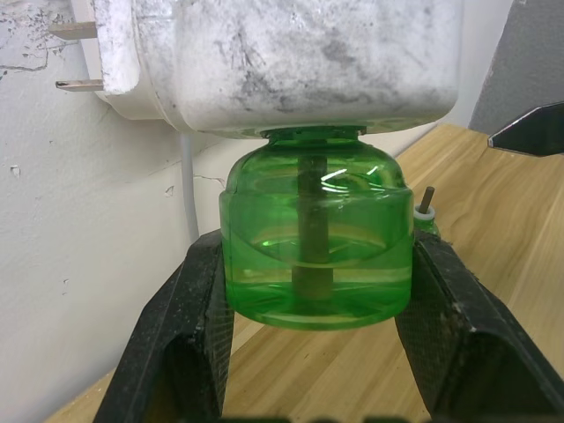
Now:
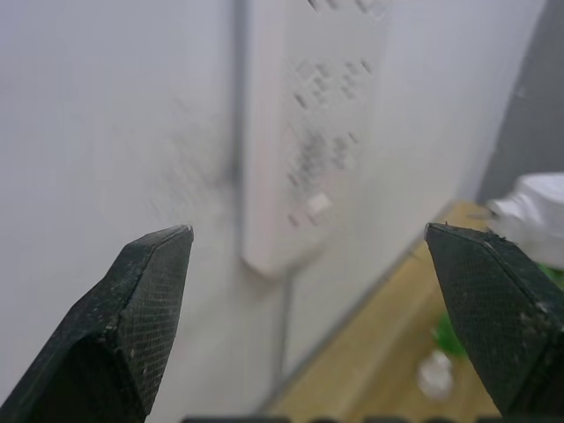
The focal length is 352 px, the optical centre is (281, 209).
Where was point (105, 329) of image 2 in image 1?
on the gripper
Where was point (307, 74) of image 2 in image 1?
out of view
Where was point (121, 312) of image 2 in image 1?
on the gripper
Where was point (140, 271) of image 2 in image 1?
on the gripper
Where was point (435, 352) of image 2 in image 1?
hidden
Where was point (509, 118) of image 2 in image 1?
[508, 34]
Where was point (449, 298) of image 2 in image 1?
on the gripper
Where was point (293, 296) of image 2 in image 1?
[200, 170]
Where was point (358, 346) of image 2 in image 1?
hidden
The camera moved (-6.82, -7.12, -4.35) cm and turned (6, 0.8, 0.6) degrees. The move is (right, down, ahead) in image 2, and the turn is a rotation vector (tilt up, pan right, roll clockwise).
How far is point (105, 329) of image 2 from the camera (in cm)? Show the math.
Match in image 1: it moves with the camera, so can't triangulate
Estimated depth ≈ 5.9 cm
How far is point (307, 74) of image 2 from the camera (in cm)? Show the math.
Match in image 1: out of view, so can't triangulate
Estimated depth ≈ 15.7 cm
